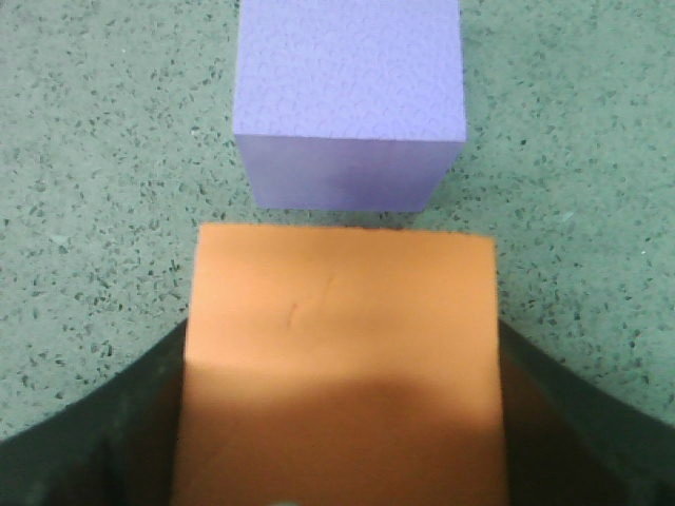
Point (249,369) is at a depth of 9.4cm.
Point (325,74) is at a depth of 13.8cm.
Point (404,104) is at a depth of 13.6cm.
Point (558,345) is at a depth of 17.9cm.
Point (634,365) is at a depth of 17.7cm.
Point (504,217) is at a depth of 19.1cm.
